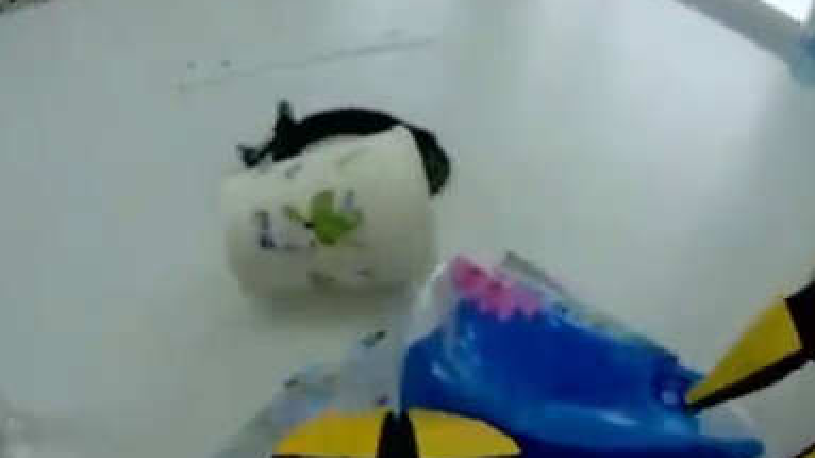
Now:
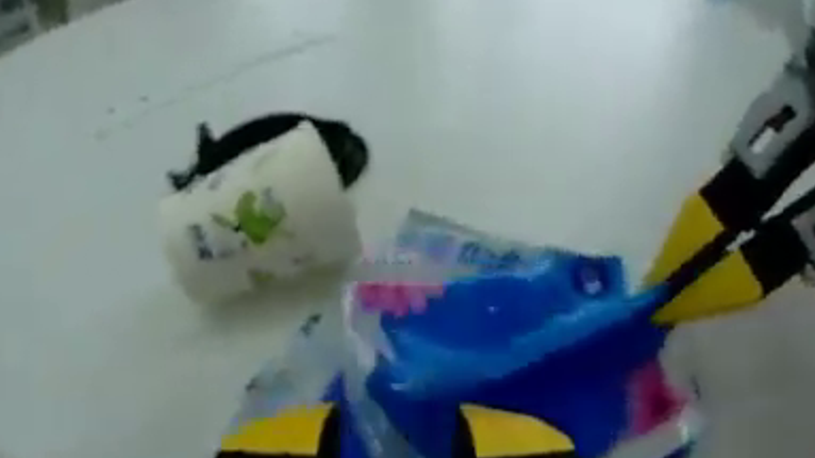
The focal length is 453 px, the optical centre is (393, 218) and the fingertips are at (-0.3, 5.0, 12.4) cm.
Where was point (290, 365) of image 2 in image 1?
[341, 371]
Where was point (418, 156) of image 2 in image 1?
[495, 183]
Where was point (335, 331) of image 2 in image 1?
[396, 342]
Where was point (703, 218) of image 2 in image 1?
[783, 330]
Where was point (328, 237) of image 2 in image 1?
[400, 255]
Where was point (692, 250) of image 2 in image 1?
[764, 361]
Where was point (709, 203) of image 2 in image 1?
[793, 315]
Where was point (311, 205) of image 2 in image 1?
[391, 218]
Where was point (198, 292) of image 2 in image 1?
[252, 282]
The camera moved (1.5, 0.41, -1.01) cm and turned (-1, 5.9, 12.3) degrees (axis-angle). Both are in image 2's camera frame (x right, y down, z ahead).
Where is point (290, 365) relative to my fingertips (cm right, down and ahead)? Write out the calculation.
Match in image 1: (341, 371)
Lens distortion: too large to triangulate
Estimated depth ≈ 17.4 cm
Right of the camera ≈ -4.2 cm
Down from the camera ≈ 6.0 cm
Offset = (right, down, depth) − fingertips = (-4.2, 6.0, 17.4) − (-0.3, 5.0, 12.4) = (-3.9, 1.0, 5.0) cm
Between the fingers? no
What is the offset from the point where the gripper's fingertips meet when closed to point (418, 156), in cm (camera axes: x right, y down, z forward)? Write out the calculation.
Match in image 1: (495, 183)
Lens distortion: too large to triangulate
Estimated depth ≈ 30.8 cm
Right of the camera = (x − centre x) × depth / focal length = (418 − 393) × 30.8 / 453 = 1.7 cm
Down from the camera = (y − centre y) × depth / focal length = (156 − 218) × 30.8 / 453 = -4.2 cm
Offset = (right, down, depth) − fingertips = (1.7, -4.2, 30.8) − (-0.3, 5.0, 12.4) = (2.0, -9.2, 18.4) cm
Between the fingers? no
